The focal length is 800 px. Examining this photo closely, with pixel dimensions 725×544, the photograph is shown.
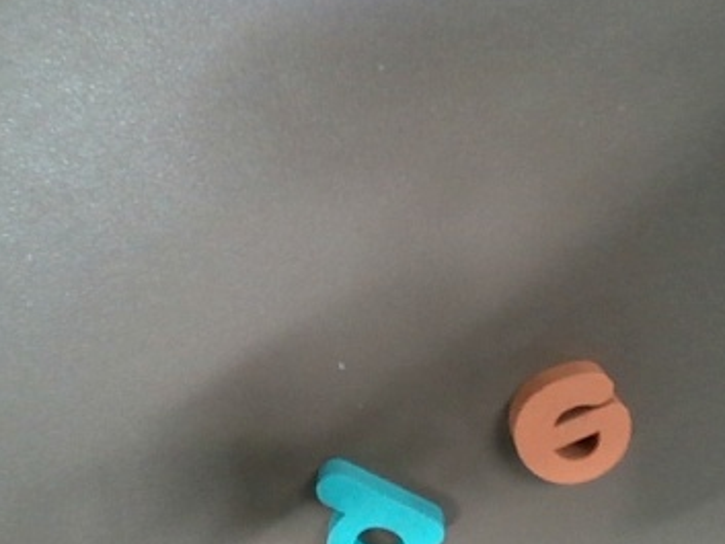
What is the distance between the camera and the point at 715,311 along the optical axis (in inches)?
6.73

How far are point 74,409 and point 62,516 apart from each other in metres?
0.028

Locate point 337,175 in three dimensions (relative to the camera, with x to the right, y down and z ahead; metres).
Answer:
(-0.005, -0.020, 0.165)

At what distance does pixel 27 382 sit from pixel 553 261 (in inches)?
4.67

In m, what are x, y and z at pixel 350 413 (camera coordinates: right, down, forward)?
(-0.003, 0.032, 0.178)

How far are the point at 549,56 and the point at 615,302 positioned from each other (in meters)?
0.054

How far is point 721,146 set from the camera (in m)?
0.163

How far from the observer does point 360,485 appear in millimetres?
175

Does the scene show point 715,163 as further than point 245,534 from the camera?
No

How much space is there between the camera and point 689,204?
0.165 m

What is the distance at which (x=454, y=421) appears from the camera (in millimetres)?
178

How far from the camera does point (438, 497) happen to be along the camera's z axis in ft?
0.599

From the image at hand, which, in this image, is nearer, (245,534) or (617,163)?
(617,163)

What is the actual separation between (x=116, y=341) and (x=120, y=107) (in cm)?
5.0

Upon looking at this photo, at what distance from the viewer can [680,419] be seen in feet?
0.581

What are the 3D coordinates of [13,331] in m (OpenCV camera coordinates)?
(-0.076, 0.013, 0.175)

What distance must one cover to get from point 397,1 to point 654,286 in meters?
0.080

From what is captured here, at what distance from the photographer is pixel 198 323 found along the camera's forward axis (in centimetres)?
17.3

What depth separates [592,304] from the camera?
0.561 feet

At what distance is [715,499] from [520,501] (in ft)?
0.152

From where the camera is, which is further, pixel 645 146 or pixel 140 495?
pixel 140 495
